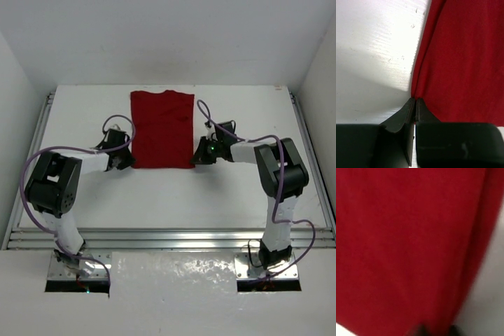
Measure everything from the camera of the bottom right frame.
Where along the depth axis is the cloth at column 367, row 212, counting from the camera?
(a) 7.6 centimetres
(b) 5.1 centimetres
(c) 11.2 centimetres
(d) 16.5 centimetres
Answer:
(d) 16.5 centimetres
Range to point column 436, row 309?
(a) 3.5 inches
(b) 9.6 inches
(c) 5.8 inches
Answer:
(c) 5.8 inches
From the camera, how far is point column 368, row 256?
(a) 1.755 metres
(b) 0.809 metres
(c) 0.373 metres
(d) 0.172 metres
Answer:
(d) 0.172 metres
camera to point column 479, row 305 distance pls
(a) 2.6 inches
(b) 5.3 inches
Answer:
(b) 5.3 inches
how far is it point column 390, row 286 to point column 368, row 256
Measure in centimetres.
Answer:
2.2 centimetres
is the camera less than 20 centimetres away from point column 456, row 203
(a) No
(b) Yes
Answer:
(b) Yes
